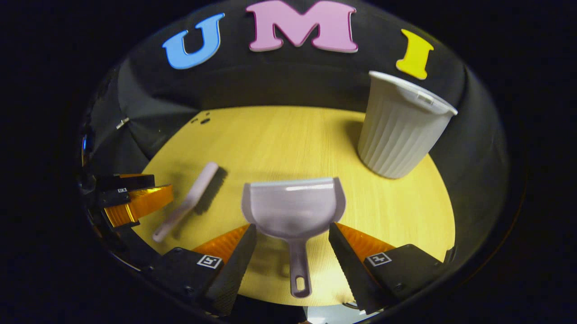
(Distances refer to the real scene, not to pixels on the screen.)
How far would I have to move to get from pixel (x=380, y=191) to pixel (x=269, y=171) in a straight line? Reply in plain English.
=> They're about 0.234 m apart.
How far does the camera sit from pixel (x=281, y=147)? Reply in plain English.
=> 0.341 m from the camera.
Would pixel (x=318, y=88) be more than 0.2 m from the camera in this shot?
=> Yes.
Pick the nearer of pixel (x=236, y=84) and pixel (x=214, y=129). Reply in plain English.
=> Pixel (x=236, y=84), by the look of it.
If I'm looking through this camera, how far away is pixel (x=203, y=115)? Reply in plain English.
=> It's 0.500 m away.
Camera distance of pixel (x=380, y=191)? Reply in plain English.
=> 0.244 m or so.
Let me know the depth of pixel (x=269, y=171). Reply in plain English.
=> Roughly 0.299 m.
